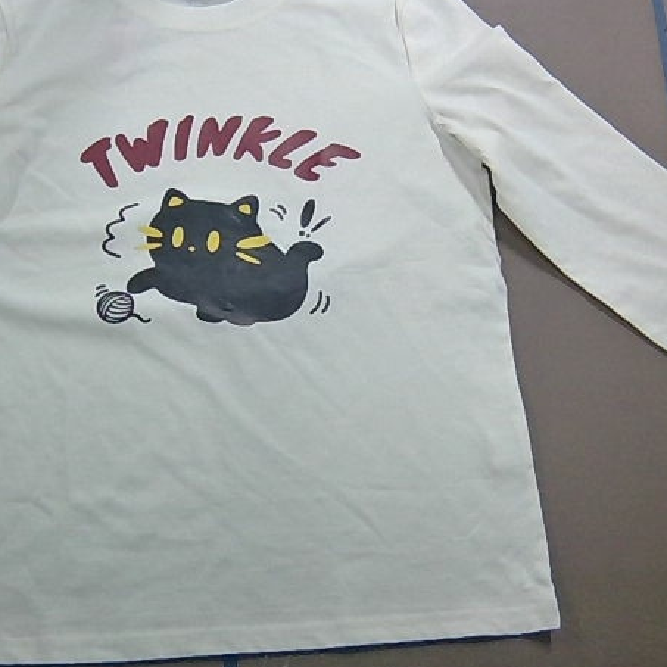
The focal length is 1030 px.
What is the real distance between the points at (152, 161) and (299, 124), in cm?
13.6
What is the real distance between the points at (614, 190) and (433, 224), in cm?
16.5
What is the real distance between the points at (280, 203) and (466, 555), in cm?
33.2
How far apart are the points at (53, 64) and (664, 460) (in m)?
0.63
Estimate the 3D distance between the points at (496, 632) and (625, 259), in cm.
33.5
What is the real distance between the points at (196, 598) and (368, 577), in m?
0.13
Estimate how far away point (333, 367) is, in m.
0.85
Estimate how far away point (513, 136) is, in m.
0.91
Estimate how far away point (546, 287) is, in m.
0.88
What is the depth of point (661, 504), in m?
0.81
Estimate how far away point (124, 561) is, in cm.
78.9
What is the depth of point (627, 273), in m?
0.88
